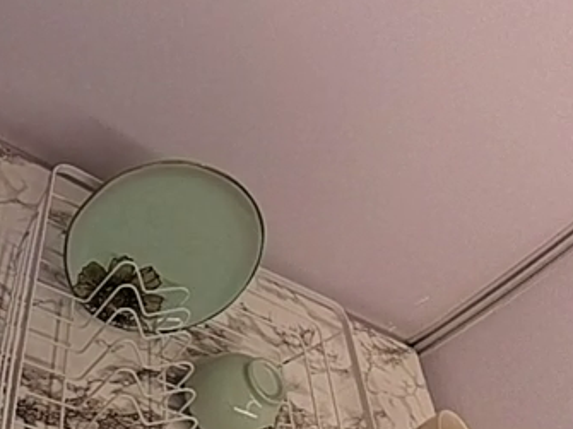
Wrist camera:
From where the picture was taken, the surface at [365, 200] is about 32.3 inches away.
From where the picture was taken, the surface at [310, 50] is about 25.1 inches away.
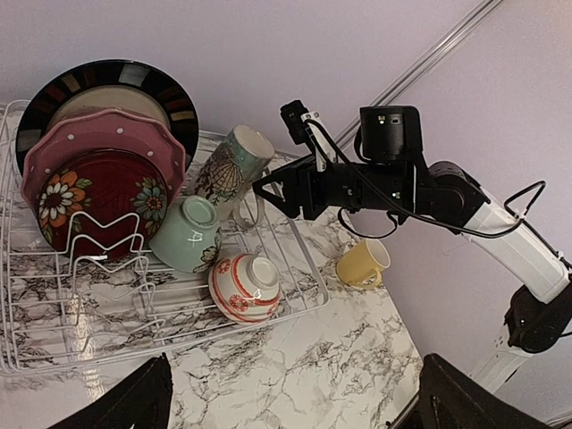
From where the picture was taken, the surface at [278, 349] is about 17.4 inches away.
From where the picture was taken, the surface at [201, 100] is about 22.5 inches away.
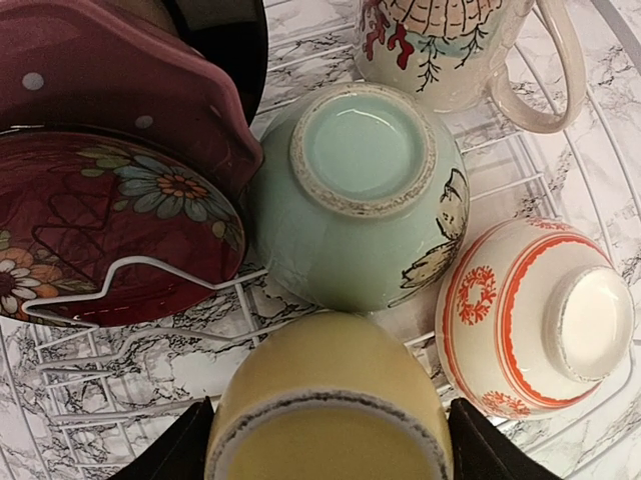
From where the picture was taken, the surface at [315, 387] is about 2.7 inches away.
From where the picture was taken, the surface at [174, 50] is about 2.7 inches away.
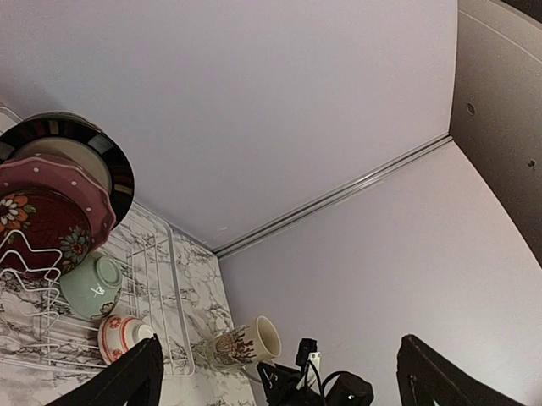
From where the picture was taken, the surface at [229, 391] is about 24.5 inches away.
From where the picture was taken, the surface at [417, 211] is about 32.6 inches away.
